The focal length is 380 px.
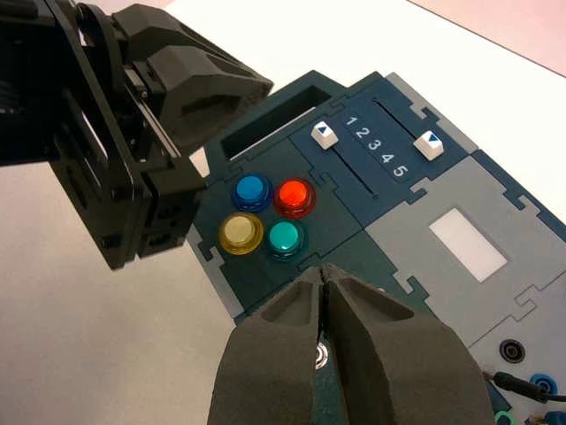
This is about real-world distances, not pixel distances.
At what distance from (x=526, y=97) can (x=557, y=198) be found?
0.350ft

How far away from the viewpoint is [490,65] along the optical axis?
363 mm

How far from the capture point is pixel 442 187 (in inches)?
10.59

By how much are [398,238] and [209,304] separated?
14.2cm

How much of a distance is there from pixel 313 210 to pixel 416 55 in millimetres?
222

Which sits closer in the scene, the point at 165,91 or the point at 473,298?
the point at 165,91

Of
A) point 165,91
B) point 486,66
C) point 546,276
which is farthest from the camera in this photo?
point 486,66

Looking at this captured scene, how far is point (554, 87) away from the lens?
34.4 centimetres

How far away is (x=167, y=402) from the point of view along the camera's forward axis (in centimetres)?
24.7

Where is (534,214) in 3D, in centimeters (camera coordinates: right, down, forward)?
(17.2, 0.2, 25.0)

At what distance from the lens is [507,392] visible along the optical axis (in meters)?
0.21

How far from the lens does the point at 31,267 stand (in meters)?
0.31

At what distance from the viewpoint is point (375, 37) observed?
398mm

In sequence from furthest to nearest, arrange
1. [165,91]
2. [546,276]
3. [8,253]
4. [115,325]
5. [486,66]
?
[486,66] → [8,253] → [115,325] → [546,276] → [165,91]

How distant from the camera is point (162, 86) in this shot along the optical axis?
15.6cm

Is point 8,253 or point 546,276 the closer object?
point 546,276

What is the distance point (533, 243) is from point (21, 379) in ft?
1.20

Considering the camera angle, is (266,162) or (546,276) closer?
(546,276)

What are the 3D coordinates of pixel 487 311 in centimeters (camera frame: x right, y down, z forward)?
(12.9, 6.2, 23.0)

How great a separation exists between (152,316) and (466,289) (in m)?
0.22

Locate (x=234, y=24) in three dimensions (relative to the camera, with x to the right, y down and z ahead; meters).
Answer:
(-0.055, -0.218, 0.437)

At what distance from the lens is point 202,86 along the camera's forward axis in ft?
0.55

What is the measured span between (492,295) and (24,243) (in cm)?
36.0
